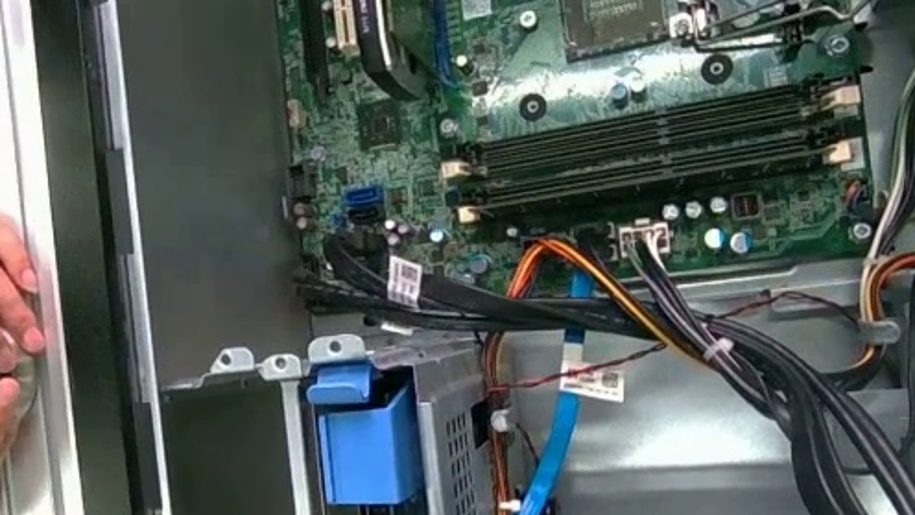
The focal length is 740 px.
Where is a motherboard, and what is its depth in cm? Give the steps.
Location: (598, 59)
Edge pixels: (286, 83), (863, 57)
Span in the image = sqrt((863 - 286)^2 + (83 - 57)^2) = 578 px
Real span: about 24.7 cm
Distance from the camera = focal length * real span / span in the image = 740 * 24.7 / 578 = 31.6 cm
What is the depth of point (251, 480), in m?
0.298
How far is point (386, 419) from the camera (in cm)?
20.2
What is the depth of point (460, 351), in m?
0.264
